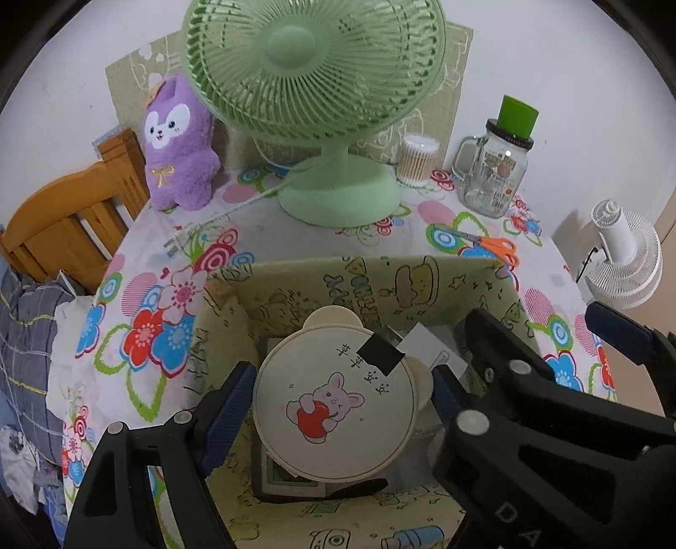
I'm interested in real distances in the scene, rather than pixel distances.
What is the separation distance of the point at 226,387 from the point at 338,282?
0.091m

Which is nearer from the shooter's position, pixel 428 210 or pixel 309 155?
pixel 428 210

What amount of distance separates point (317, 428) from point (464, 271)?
13.2 cm

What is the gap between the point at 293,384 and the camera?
0.109 metres

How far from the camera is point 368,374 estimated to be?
4.36 inches

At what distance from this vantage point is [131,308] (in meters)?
0.236

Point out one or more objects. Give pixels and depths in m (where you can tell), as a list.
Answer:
- cartoon-printed fabric storage box (380, 270): 0.154 m
- purple plush (178, 144): 0.256 m
- green fan (317, 76): 0.134 m
- cotton-swab tub (416, 161): 0.333 m
- green cap (518, 118): 0.209 m
- wooden chair (64, 224)

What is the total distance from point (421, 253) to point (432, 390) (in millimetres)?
210

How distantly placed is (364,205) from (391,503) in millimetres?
308

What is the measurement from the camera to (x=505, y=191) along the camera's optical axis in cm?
28.9

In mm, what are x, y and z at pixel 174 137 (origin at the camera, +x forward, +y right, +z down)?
(249, -225, -214)

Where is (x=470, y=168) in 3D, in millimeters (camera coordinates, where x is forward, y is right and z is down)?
(327, 198, -193)

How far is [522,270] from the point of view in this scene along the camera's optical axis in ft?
0.924

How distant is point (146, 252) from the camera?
0.286 m

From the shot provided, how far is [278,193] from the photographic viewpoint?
0.343 metres

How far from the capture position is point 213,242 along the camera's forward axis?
29.3 cm

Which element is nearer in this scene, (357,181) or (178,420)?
(178,420)

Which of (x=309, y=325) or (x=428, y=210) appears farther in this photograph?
(x=428, y=210)
